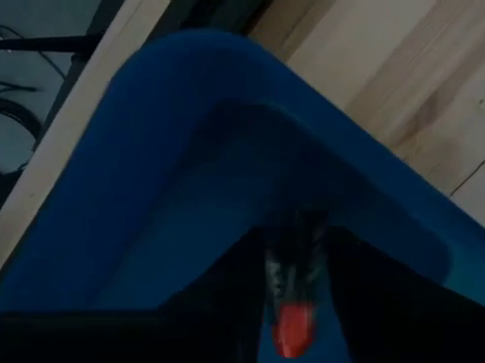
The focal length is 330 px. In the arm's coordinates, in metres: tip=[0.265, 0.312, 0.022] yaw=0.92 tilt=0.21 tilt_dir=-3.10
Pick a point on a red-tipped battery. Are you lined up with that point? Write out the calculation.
Red-tipped battery: at (290, 292)
Spot straight below the gripper: (296, 238)
Offset right in the picture ≈ -0.002 m
Offset up in the picture ≈ -0.015 m
Picture right, in the arm's axes = (cos(yaw), sin(yaw)) = (cos(0.92), sin(0.92)) = (0.606, 0.796)
Picture up, in the arm's axes = (-sin(yaw), cos(yaw)) = (-0.796, 0.606)
Move = offset right * picture right + offset up * picture up = -0.002 * (0.606, 0.796) + (-0.015) * (-0.796, 0.606) = (0.011, -0.011) m
New position = tip + move = (0.265, 0.312) + (0.011, -0.011) = (0.276, 0.301) m
Distance to move = sqrt(0.011^2 + (-0.011)^2) = 0.016 m
Lined up (within 0.02 m)? 0.016 < 0.02, so yes
